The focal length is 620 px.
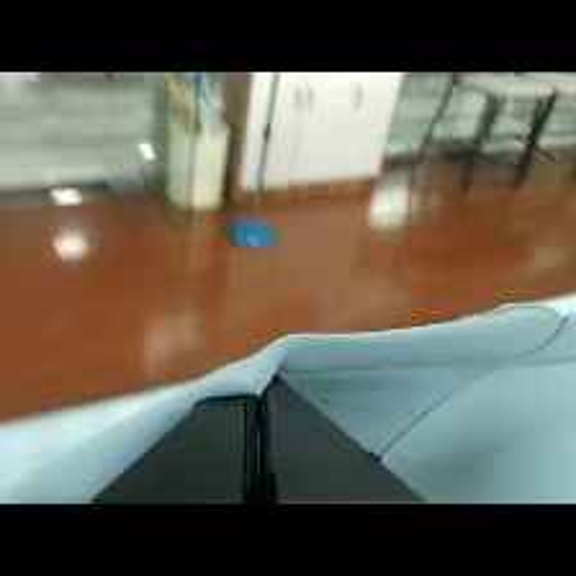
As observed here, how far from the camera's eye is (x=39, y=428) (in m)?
0.837

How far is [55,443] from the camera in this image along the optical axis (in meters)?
0.821
